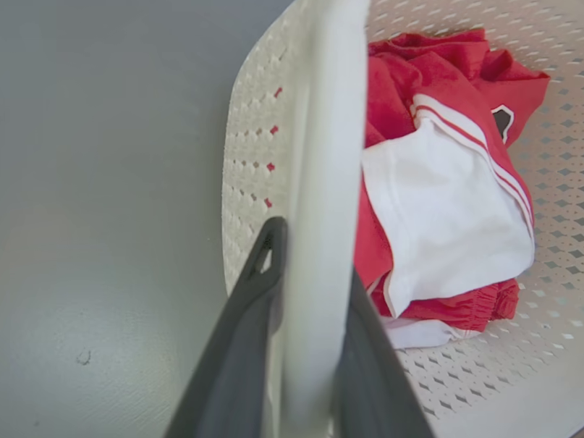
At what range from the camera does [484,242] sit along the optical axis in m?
0.191

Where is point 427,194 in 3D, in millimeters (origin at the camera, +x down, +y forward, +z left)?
(-12, 172, -66)

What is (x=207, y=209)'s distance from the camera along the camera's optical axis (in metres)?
0.241

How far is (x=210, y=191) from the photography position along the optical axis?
0.788 ft

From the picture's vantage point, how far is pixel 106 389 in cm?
23.6

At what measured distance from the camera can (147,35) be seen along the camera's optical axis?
20.1 centimetres

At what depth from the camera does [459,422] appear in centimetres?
18.3

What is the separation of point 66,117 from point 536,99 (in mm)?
292

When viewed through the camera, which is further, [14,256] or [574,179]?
[574,179]

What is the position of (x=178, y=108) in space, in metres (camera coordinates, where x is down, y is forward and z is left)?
(-0.070, 0.218, 0.071)

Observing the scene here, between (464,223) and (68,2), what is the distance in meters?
0.240

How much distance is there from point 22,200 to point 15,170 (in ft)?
0.055

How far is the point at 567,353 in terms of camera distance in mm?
209

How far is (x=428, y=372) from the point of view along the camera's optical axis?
0.683 ft

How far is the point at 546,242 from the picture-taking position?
25.0 cm

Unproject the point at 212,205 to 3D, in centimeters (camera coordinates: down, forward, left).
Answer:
(-1.0, 24.3, 5.5)

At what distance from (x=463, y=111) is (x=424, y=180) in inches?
1.68

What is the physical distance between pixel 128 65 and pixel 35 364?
192 millimetres

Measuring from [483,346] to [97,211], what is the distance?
250 mm
